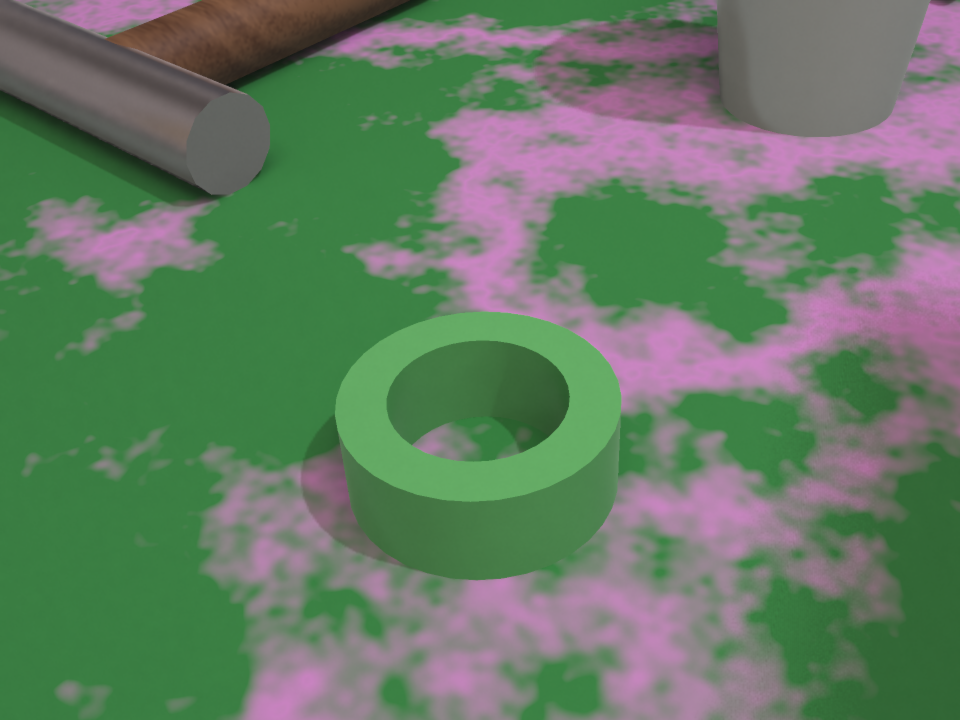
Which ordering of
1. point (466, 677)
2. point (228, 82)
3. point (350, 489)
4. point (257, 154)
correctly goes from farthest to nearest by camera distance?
1. point (228, 82)
2. point (257, 154)
3. point (350, 489)
4. point (466, 677)

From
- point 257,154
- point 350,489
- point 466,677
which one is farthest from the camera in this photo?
point 257,154

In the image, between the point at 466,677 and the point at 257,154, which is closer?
the point at 466,677

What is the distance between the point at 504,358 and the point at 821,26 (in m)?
0.134

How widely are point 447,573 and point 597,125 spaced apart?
16.4 centimetres

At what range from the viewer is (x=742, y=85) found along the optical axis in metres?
0.300

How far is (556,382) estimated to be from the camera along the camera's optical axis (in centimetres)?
20.1

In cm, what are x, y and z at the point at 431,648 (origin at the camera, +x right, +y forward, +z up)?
(-0.8, 17.6, -4.6)

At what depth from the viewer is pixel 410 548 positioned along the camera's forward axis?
18.6 centimetres

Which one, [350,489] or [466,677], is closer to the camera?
[466,677]

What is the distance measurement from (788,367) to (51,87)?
212 mm

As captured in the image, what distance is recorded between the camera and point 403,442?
0.185 meters

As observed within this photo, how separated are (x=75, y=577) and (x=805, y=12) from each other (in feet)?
0.694

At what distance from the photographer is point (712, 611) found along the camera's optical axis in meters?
0.179

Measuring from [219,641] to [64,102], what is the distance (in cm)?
18.4

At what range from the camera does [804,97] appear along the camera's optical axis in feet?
0.953

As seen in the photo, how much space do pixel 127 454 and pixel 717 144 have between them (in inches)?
6.84

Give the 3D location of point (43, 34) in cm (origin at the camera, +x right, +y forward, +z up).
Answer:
(-12.3, 31.2, 9.1)

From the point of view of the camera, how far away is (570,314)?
0.795 feet

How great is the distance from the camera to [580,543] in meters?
0.190

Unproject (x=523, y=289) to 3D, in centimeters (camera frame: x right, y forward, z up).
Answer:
(1.0, 25.0, 1.6)

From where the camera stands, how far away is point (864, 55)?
0.923 ft

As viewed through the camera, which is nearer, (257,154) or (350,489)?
(350,489)
